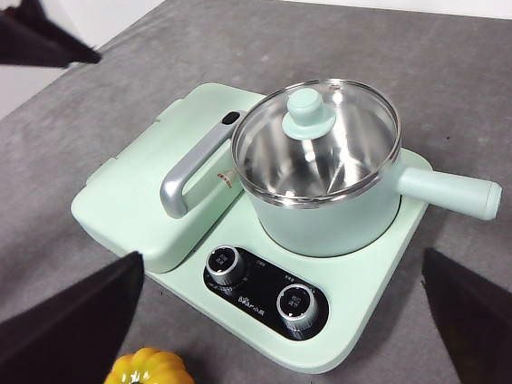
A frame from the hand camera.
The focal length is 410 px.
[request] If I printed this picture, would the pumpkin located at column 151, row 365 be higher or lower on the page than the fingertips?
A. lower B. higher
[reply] A. lower
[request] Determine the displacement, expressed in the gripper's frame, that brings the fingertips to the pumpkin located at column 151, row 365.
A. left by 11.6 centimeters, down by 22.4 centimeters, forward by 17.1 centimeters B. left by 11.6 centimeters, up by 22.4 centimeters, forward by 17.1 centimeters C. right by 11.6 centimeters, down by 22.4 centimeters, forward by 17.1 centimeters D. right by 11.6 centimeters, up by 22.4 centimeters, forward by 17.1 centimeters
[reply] A. left by 11.6 centimeters, down by 22.4 centimeters, forward by 17.1 centimeters
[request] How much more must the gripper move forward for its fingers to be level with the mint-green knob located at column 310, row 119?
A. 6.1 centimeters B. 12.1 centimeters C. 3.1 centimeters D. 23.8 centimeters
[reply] D. 23.8 centimeters
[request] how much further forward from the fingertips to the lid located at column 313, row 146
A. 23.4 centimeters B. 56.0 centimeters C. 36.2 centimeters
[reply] A. 23.4 centimeters
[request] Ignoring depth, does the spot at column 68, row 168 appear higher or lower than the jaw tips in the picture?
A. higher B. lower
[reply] A. higher
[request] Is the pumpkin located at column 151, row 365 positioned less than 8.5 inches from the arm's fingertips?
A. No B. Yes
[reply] A. No
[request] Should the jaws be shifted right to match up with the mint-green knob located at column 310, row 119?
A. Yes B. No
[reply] A. Yes
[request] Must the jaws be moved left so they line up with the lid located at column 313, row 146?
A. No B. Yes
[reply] A. No
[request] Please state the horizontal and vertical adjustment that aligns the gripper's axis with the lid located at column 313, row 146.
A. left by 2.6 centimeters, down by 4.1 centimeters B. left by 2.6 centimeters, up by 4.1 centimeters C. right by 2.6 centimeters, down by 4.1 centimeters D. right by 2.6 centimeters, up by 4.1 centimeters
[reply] C. right by 2.6 centimeters, down by 4.1 centimeters
